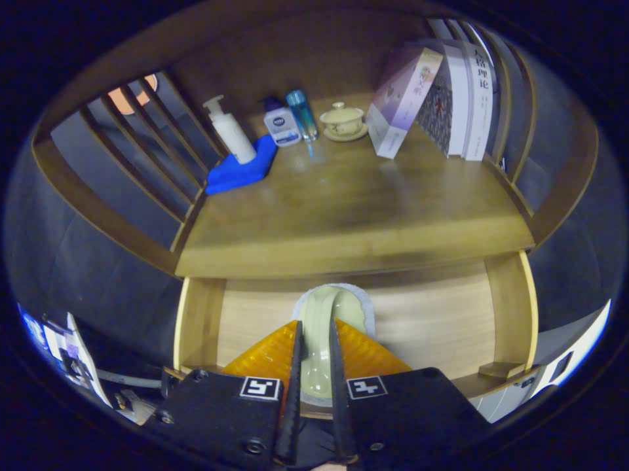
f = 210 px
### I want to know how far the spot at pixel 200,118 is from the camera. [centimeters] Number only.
34.8

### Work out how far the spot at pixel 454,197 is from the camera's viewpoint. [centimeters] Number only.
23.3

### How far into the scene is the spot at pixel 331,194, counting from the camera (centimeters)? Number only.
29.3

